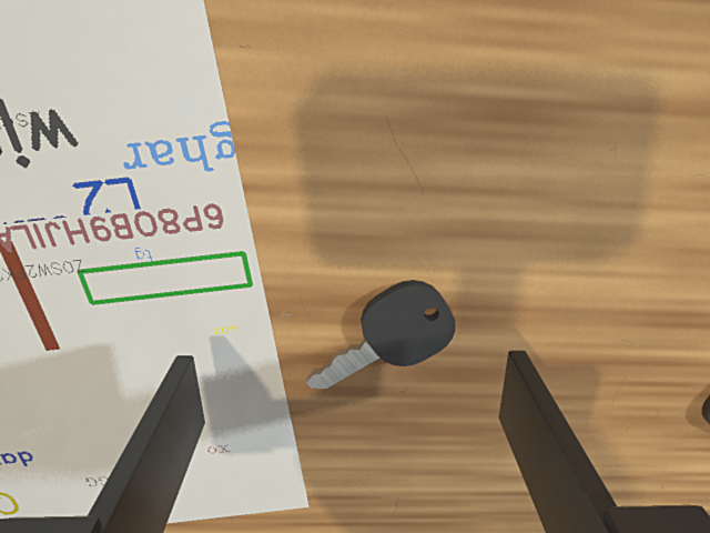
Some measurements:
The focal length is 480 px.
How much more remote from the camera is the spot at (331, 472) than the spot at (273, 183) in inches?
1.6 inches
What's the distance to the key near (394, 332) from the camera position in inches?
4.9 inches
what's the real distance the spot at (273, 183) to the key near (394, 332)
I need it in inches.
1.9 inches
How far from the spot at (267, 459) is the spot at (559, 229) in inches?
4.2 inches
